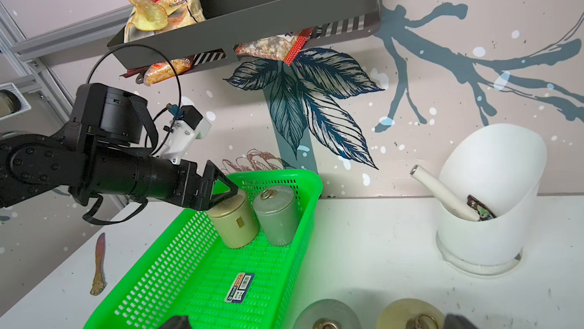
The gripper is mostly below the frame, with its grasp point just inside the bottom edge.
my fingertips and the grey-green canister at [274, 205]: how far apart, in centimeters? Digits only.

38.8

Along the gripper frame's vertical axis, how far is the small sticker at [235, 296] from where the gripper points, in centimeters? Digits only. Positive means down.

28.0

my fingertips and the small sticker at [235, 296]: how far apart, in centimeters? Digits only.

40.1

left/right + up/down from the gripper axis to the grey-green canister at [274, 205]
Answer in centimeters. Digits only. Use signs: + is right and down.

-7.4, 16.7

